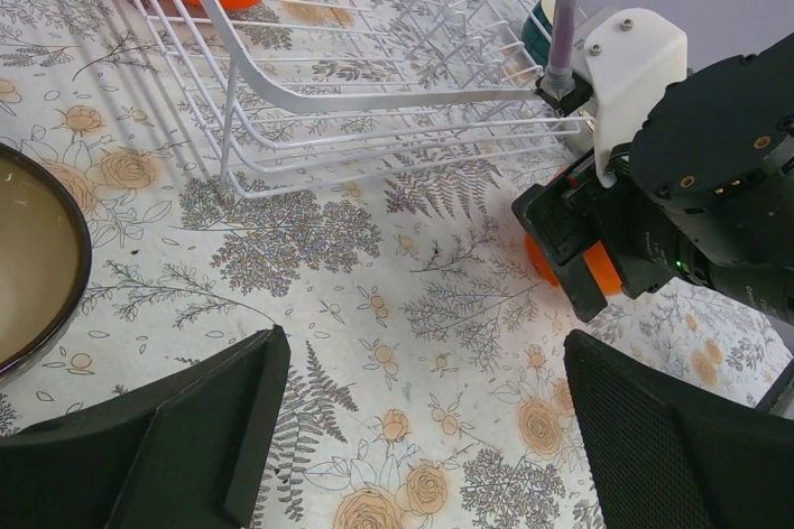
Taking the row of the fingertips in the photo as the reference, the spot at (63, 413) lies below it.
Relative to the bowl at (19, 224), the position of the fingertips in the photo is lower.
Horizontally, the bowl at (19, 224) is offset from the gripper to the left.
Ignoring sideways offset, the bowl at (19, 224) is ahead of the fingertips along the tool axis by 2.3 inches.
